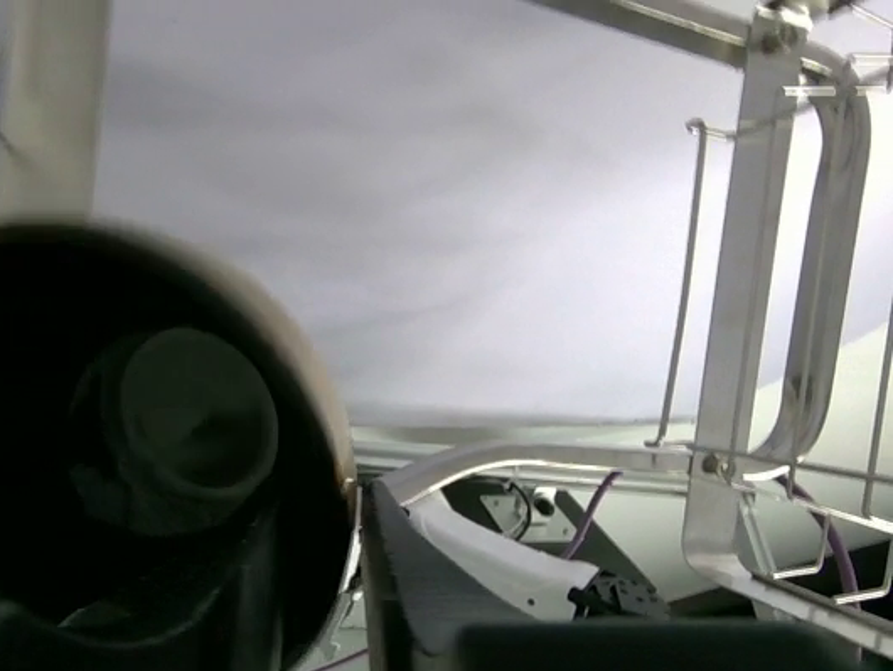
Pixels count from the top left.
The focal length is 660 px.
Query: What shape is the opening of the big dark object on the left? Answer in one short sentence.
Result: Its opening is round.
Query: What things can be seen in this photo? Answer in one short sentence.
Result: There is a dark hollow round object, a rack with wire parts, a pale sheet-like backdrop, a white and black device, and some purple cable.
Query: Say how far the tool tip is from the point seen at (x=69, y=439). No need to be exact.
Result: 74 millimeters.
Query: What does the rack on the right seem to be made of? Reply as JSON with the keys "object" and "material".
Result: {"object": "rack", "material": "metal"}
